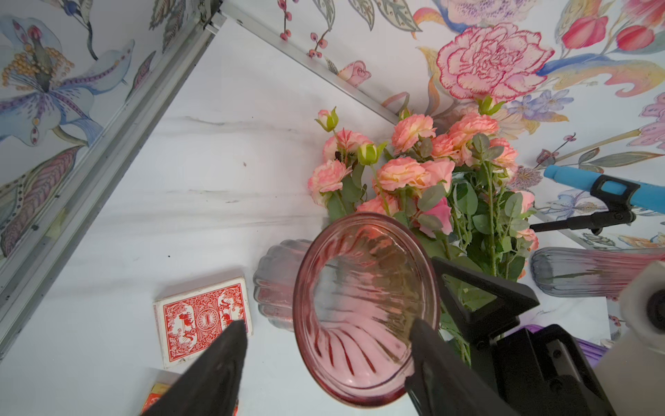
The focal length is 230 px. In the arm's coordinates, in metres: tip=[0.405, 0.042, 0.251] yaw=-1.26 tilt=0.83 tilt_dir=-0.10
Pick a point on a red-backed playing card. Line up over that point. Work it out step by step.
Red-backed playing card: at (192, 315)
Going straight down, the gripper lands at: (308, 322)
Gap right in the picture ≈ -0.070 m
Gap up in the picture ≈ -0.019 m, after correcting for the viewing angle (in raw pixels, the point is above the landing spot)
Picture right, in the arm's axes = (cos(yaw), sin(yaw)) = (cos(-1.26), sin(-1.26)) = (0.306, -0.952)
Picture up, in the arm's axes = (-sin(yaw), cos(yaw)) = (0.952, 0.306)
Move = gap right * picture right + gap up * picture up = -0.070 * (0.306, -0.952) + (-0.019) * (0.952, 0.306) = (-0.040, 0.061) m
Goal = tip + move = (0.405, 0.042) + (-0.040, 0.061) = (0.365, 0.103) m
Length of the move = sqrt((-0.040)^2 + 0.061^2) = 0.073 m
Lined up before the move (within 0.02 m)? 0.073 >= 0.02, so no
